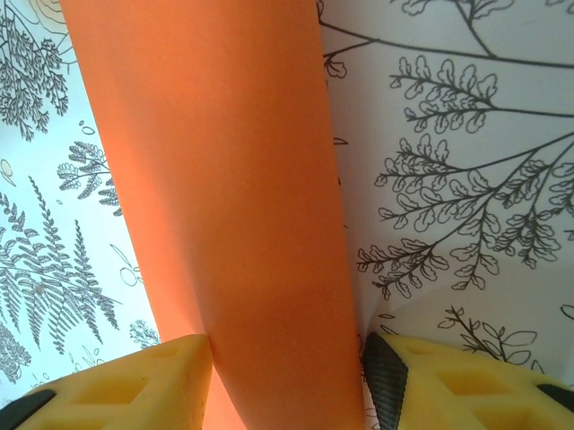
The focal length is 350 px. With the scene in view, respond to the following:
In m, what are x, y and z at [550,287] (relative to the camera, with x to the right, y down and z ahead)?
(0.051, 0.014, 0.068)

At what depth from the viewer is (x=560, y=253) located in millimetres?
65

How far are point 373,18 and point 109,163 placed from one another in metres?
0.09

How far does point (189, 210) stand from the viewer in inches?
3.16

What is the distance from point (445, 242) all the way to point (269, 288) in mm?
39

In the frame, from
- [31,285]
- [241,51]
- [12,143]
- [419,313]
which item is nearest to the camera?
[241,51]

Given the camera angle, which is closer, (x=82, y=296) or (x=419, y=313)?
(x=419, y=313)

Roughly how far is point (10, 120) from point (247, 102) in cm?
12.1

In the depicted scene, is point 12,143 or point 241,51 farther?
point 12,143

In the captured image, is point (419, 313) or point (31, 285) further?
point (31, 285)

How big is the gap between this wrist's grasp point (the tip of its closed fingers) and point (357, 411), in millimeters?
26

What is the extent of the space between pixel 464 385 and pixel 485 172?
0.142ft

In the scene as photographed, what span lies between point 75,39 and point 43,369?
0.19 meters

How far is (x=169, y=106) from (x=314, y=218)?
38mm

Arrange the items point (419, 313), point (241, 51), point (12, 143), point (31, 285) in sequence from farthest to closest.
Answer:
point (31, 285) > point (12, 143) > point (419, 313) > point (241, 51)

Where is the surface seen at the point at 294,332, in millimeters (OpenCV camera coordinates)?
(1, 27, 79)

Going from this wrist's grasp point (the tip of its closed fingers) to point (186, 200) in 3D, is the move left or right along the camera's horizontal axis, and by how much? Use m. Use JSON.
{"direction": "left", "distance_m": 0.025}

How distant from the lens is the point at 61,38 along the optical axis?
0.346ft

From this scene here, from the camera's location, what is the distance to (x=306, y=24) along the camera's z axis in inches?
2.52

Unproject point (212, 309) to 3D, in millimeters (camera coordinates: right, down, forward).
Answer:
(-19, 24, 88)

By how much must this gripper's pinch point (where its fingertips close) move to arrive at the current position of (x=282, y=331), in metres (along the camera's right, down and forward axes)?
(-0.003, -0.009, -0.014)

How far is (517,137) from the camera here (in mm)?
62

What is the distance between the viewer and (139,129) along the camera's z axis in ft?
0.28

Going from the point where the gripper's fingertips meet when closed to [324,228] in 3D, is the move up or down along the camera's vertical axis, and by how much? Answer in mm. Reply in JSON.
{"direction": "up", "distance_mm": 33}

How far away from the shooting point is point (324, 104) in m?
0.07

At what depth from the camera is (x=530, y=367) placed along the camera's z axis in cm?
7.5

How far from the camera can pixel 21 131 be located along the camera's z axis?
0.13 m
